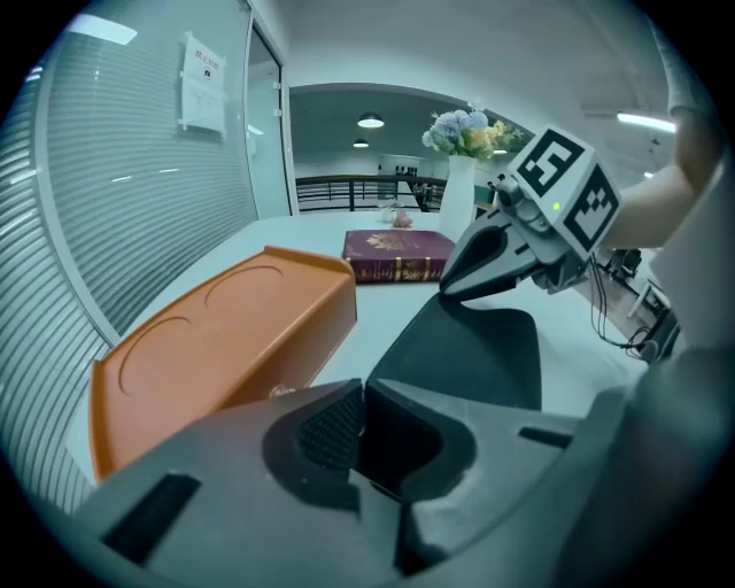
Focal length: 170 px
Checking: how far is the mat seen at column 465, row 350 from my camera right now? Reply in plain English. In camera coordinates, the mat seen at column 465, row 350 has a depth of 5.6 inches.
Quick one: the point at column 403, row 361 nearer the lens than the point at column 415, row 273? Yes
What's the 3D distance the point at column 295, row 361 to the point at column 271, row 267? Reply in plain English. The segment joining the point at column 295, row 361 and the point at column 271, row 267 has a length of 4.5 inches.
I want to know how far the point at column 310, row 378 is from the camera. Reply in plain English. The distance between the camera and the point at column 310, row 378 comes out to 5.6 inches.
